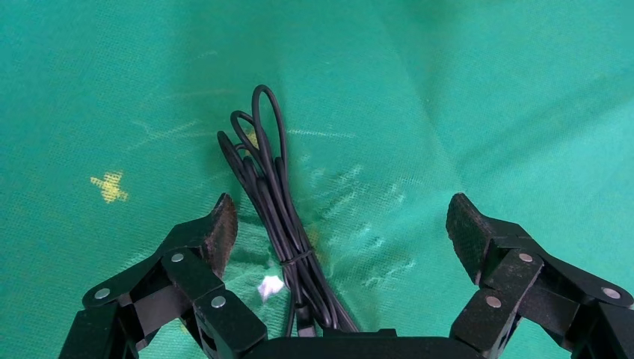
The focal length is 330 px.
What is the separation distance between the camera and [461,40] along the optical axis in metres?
0.202

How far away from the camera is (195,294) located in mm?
84

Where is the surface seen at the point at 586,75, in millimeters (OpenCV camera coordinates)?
(184, -74, 222)

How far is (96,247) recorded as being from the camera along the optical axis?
14.1 cm

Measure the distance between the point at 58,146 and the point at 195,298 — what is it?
0.111m

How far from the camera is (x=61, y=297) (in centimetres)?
13.5

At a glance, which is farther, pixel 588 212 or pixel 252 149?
pixel 588 212

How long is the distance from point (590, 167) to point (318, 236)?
0.192 meters

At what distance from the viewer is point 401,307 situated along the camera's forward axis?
6.77 inches

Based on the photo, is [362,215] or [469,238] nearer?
[469,238]

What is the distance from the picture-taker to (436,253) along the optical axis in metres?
0.181

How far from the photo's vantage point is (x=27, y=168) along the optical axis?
138 millimetres

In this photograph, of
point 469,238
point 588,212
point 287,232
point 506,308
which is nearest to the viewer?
point 506,308

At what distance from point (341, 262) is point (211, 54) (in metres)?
0.124

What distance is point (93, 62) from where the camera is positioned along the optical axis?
150mm

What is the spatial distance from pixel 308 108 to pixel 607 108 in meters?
0.212

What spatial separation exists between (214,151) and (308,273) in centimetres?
7.4

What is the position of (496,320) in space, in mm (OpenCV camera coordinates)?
(41, 32, 75)

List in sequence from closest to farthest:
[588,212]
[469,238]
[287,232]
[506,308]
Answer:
1. [506,308]
2. [469,238]
3. [287,232]
4. [588,212]

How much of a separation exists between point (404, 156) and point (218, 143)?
0.100 metres

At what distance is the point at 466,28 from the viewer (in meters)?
0.204

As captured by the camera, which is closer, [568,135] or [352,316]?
[352,316]

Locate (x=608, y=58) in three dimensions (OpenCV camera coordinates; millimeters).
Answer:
(204, -88, 228)
